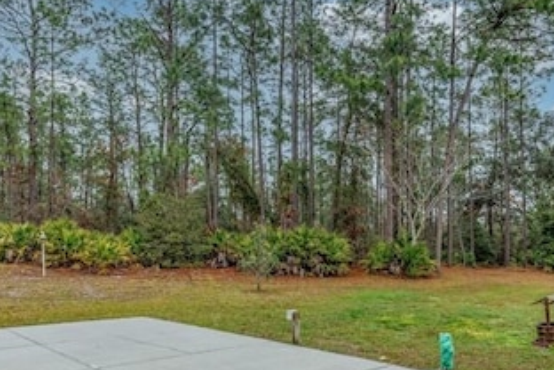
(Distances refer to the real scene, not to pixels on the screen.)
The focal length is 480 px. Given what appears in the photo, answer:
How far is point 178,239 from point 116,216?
804 cm

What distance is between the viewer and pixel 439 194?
14.3 m

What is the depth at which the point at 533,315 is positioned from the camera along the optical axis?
6843 mm

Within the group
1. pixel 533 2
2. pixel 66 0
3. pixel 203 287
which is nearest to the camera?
pixel 203 287

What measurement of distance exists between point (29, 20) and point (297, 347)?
18.1 m

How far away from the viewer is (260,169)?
17893mm

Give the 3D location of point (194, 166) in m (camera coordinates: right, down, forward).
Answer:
(-3.19, -0.62, 20.07)

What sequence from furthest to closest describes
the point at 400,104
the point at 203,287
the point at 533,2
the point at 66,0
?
the point at 66,0
the point at 400,104
the point at 533,2
the point at 203,287

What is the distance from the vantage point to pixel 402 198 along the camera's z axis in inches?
580

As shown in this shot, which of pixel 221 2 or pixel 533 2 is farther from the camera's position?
pixel 221 2

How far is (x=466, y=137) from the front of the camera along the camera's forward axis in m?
17.0

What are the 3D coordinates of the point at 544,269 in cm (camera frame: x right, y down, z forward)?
(981, 308, 1629)

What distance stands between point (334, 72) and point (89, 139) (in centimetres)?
1269

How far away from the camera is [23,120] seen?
21.6 meters

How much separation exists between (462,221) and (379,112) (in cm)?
918

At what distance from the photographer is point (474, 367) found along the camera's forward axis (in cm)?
387

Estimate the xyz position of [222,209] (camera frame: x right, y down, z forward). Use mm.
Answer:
(-2173, 1120, 20677)

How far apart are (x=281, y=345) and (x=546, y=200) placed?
864 inches

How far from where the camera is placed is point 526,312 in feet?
23.6

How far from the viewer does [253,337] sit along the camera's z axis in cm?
539

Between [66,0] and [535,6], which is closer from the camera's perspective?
[535,6]

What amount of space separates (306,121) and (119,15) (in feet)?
24.9

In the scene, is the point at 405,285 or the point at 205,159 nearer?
the point at 405,285
